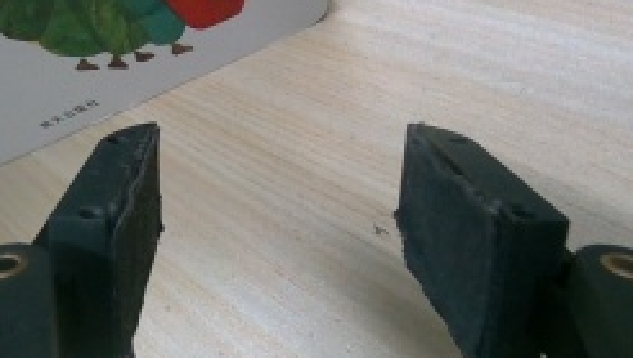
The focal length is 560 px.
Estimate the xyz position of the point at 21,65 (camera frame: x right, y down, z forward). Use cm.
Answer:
(-9.1, -3.5, 16.0)

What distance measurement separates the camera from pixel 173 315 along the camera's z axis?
0.16 m

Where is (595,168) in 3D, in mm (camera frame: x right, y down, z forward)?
(60, -3, 133)

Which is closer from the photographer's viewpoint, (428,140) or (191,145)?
(428,140)

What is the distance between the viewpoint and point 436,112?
0.15 m

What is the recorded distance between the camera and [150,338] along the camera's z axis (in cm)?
15.9

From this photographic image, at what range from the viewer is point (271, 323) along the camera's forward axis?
14.8cm

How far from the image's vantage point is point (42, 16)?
0.474 ft

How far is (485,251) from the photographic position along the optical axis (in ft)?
0.24

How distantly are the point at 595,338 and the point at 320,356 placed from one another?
0.286 ft

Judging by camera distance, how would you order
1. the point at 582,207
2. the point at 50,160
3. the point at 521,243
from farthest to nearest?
the point at 50,160
the point at 582,207
the point at 521,243

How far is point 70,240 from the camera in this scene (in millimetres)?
64

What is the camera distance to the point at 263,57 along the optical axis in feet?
0.58

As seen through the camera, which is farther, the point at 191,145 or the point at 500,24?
the point at 191,145

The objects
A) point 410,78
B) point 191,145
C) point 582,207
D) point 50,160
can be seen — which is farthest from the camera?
point 50,160

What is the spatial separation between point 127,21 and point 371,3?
0.07 meters

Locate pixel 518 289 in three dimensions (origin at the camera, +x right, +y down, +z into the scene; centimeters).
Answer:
(2.4, 1.3, 7.3)

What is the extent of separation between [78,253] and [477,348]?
53mm

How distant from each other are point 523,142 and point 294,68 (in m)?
0.07

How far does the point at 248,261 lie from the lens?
0.16 metres

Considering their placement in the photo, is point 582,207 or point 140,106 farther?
point 140,106

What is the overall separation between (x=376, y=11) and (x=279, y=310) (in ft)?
0.29

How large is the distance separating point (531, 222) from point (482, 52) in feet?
0.30
